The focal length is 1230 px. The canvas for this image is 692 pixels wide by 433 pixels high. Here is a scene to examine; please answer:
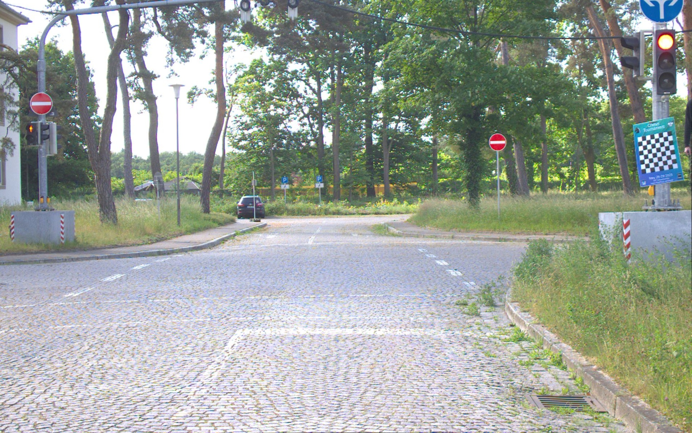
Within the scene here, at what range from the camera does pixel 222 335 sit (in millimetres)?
13042

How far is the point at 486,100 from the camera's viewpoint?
43310mm

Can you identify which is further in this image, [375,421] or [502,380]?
[502,380]

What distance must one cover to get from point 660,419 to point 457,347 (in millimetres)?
4174

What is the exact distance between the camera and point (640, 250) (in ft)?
42.8

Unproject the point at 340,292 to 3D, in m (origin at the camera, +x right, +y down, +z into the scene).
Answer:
(-0.05, 1.18, 18.35)

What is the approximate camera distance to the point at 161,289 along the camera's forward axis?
19.6 metres

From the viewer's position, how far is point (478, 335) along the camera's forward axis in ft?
44.0

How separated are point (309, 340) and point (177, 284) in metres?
8.12

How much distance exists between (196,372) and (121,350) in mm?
2098

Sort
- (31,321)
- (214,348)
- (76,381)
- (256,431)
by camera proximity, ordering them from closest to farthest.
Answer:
1. (256,431)
2. (76,381)
3. (214,348)
4. (31,321)

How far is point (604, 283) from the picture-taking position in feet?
41.7

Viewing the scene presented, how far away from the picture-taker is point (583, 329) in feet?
38.7

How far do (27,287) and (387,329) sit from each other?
30.0 ft

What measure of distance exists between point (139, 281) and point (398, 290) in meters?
5.20

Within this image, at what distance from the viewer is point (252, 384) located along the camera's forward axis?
9.69m

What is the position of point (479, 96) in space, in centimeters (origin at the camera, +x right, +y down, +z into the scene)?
(477, -404, 4343)

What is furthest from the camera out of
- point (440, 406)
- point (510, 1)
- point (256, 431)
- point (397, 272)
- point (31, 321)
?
point (510, 1)

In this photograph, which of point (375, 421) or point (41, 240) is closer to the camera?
point (375, 421)

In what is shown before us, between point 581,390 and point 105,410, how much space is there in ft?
12.4

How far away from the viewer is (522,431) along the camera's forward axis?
26.3 ft

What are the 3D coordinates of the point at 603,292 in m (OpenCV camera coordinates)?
(2.67, 0.81, 12.70)
